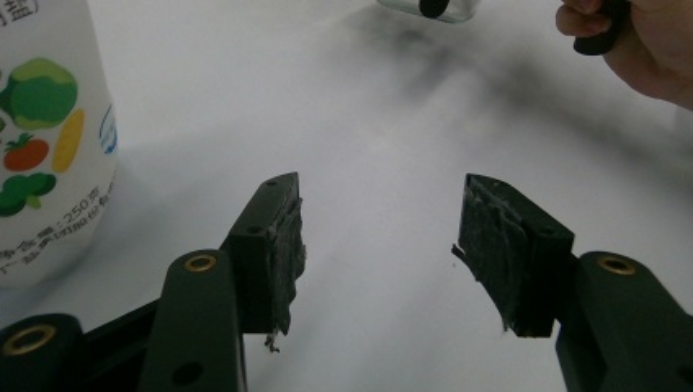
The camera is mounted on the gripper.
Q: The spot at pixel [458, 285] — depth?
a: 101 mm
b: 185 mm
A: b: 185 mm
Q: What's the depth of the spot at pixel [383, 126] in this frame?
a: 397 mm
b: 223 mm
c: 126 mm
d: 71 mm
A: b: 223 mm
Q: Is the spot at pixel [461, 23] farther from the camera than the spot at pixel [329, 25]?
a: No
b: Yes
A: b: Yes
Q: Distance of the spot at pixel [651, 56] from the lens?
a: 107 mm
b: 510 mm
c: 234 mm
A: c: 234 mm
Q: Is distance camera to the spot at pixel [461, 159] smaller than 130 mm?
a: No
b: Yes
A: a: No
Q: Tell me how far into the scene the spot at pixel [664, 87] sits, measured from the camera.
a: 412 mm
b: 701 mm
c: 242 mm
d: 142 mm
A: c: 242 mm
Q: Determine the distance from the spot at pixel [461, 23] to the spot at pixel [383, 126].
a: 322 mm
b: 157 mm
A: b: 157 mm
